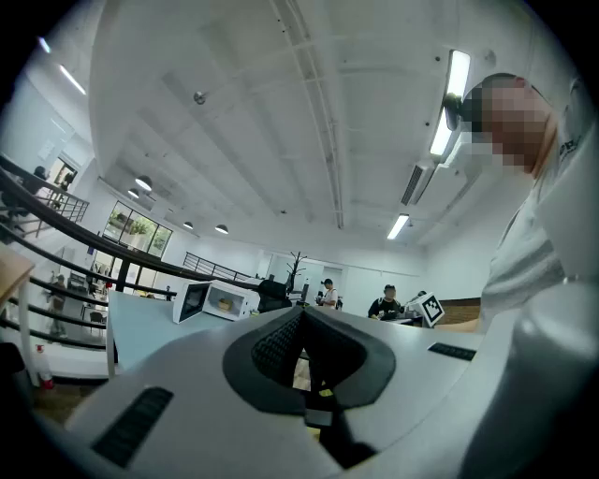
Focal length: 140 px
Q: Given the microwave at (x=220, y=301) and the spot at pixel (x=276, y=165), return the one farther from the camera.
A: The more distant is the spot at pixel (x=276, y=165).
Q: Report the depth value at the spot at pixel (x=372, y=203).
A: 348cm from the camera.
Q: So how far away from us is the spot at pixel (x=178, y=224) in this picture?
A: Approximately 599cm.
